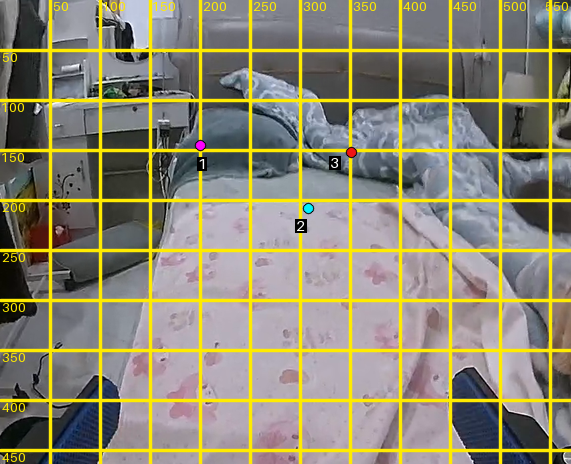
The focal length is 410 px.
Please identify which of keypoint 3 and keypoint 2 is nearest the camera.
The nearer to the camera, of keypoint 3 and keypoint 2, is keypoint 2.
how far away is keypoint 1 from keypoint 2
The distance from keypoint 2 to keypoint 1 is 0.564 m.
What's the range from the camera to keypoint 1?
The distance from the camera to keypoint 1 is 1.300 m.
